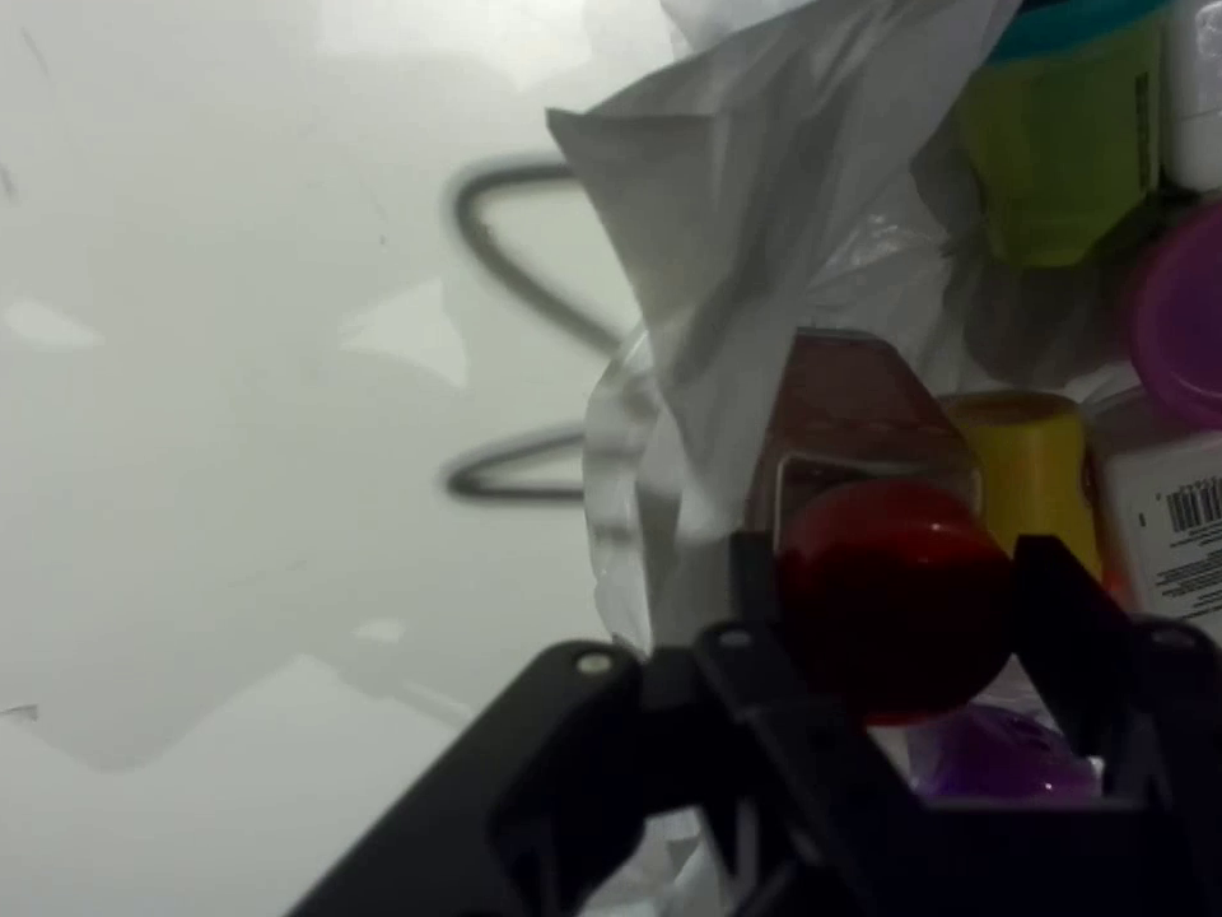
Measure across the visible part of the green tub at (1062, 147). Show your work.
True size: about 4.1 cm
Edge pixels: (959, 130), (1162, 135)
Size in pixels = sqrt((1162 - 959)^2 + (135 - 130)^2) = 203 px
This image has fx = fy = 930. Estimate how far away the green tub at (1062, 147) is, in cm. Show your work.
Depth = focal length * true size / size in pixels = 930 * 4.1 / 203 = 18.8 cm
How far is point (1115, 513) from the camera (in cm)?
23.3
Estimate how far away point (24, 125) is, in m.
0.228
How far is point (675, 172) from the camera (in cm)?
14.2
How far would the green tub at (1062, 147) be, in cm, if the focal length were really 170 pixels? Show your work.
Depth = focal length * true size / size in pixels = 170 * 4.1 / 203 = 3.4 cm
